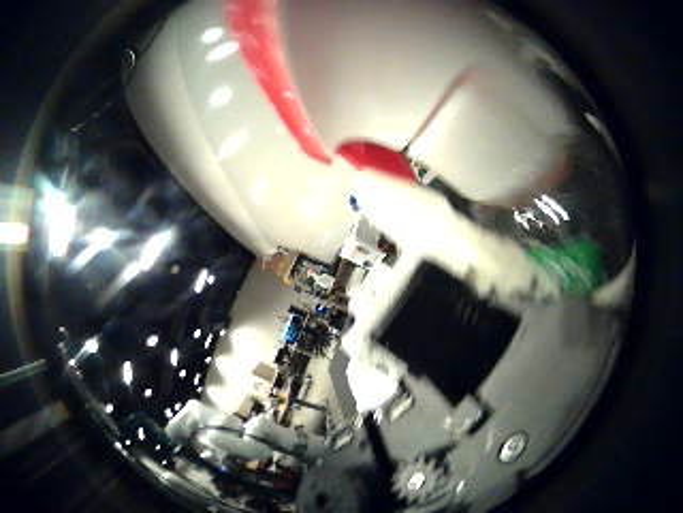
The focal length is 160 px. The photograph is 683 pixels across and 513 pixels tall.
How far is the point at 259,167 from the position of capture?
1.058 m

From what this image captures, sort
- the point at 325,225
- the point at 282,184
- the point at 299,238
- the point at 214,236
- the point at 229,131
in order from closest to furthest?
the point at 229,131, the point at 282,184, the point at 325,225, the point at 299,238, the point at 214,236

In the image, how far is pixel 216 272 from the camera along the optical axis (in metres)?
4.418

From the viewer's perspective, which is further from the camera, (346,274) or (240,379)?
(240,379)

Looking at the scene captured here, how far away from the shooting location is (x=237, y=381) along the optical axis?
418.1cm

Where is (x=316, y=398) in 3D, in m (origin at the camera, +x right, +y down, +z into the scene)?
(-0.442, 2.773, 2.415)

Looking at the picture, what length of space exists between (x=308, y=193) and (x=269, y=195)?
485 millimetres

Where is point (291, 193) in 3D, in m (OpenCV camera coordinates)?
(-0.392, -0.488, 1.227)

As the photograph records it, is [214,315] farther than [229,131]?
Yes

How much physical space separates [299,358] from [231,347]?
2.758 m

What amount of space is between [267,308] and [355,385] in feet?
20.048

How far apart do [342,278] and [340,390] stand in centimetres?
115.5

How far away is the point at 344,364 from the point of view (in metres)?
0.580

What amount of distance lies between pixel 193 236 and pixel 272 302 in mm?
3555

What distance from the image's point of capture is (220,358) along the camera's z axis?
14.709ft

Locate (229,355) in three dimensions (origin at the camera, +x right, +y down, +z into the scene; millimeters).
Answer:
(-4093, 3773, 4586)

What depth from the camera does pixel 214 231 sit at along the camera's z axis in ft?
13.081

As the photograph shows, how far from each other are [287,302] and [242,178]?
5.202m

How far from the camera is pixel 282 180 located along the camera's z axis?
111.2cm

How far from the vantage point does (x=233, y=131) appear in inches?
30.30

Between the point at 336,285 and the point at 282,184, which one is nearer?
the point at 282,184

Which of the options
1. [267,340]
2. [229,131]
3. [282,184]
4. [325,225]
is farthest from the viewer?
[267,340]

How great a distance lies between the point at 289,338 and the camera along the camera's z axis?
4.443 meters
